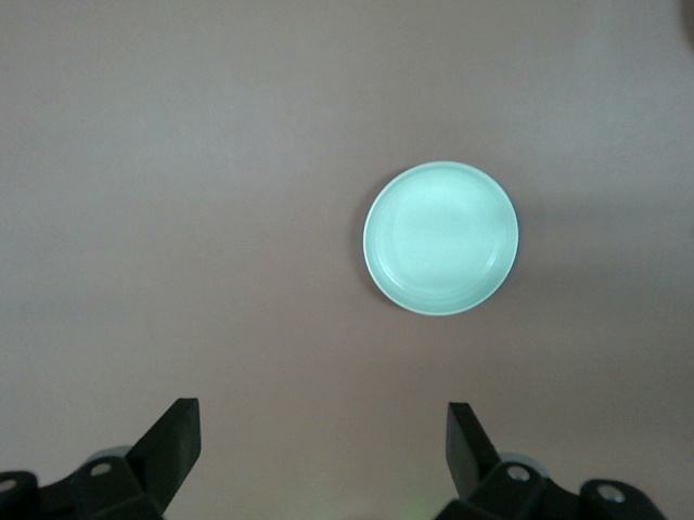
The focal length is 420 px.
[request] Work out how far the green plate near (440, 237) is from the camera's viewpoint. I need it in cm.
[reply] 56.2 centimeters
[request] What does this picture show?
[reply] A pale turquoise round dish sits on a plain greyish-beige surface, with two black gripper fingers at the bottom edge.
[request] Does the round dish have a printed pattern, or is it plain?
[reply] It is plain, with no printed pattern.
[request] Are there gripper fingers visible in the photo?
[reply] Yes, two gripper fingers are visible.
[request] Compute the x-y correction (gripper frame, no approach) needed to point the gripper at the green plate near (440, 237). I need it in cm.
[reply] Right by 13.0 centimeters / up by 6.3 centimeters
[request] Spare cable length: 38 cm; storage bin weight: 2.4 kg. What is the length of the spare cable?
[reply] The spare cable is 38 cm long.
